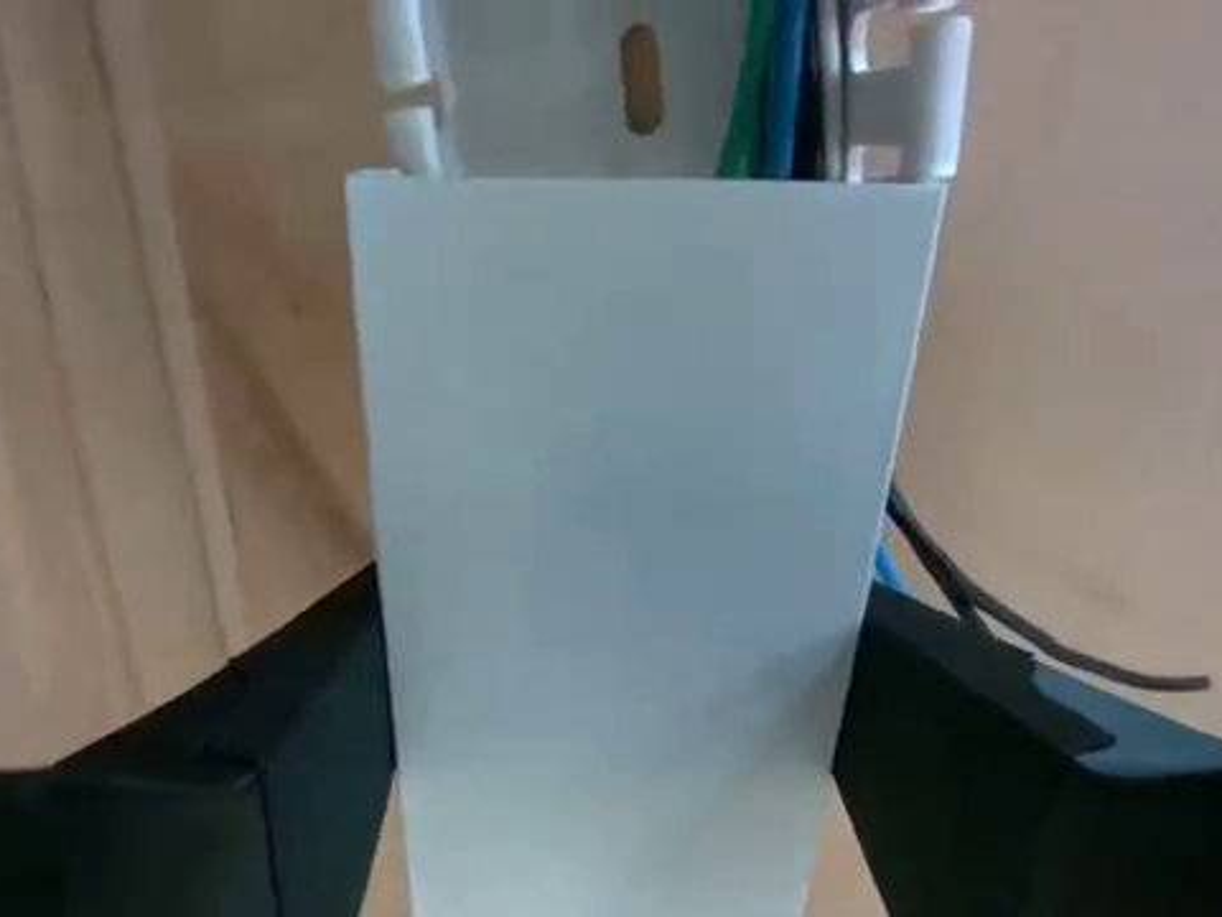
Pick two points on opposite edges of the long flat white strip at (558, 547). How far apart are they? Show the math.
Physical size ≈ 4.7 cm
Endpoints: (378, 543), (866, 556)
Apparent size = √((866 − 378)² + (556 − 543)²) = 488 px
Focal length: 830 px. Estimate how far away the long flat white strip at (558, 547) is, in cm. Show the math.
Distance from the camera = focal length × physical size ÷ apparent size = 830 × 4.7 ÷ 488 = 8.0 cm
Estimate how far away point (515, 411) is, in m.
0.074
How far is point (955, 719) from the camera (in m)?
0.069
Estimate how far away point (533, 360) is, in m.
0.072
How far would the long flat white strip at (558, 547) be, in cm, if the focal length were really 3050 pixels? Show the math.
Distance from the camera = focal length × physical size ÷ apparent size = 3050 × 4.7 ÷ 488 = 29.4 cm
